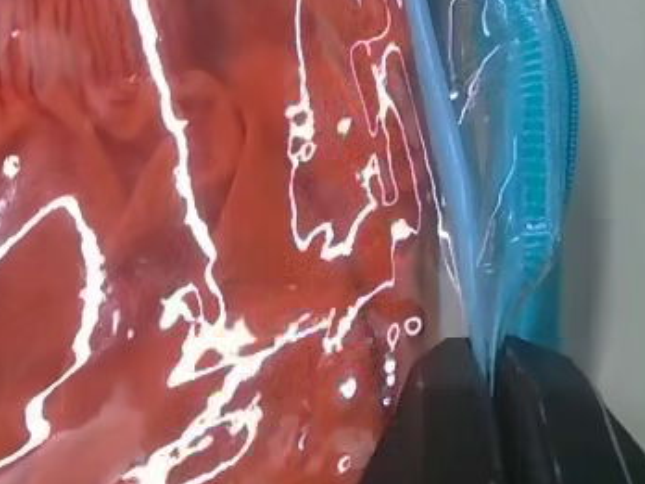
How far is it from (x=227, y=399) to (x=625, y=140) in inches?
3.33

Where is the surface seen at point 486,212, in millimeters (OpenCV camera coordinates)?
(23, -4, 101)

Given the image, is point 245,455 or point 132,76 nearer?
point 245,455

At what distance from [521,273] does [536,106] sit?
30mm

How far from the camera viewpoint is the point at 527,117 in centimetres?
10.9

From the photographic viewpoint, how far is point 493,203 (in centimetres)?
10.2

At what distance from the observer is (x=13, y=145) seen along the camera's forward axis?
0.534ft

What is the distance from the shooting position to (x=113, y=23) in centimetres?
17.1

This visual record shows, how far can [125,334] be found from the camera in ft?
0.44

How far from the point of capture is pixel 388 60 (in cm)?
13.4

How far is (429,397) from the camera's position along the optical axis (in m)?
0.07

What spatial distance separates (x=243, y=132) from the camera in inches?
5.67

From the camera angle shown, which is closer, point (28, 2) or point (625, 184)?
point (625, 184)

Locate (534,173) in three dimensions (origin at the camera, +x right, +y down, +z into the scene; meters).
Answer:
(0.031, -0.010, 0.104)

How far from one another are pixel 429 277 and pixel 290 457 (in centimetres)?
3.6

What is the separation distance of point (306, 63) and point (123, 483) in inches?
3.27

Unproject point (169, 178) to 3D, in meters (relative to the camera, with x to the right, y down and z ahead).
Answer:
(-0.029, -0.012, 0.146)

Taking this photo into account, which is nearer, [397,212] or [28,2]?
[397,212]

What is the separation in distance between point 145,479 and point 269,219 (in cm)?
4.8

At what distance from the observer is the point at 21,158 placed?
0.16 metres
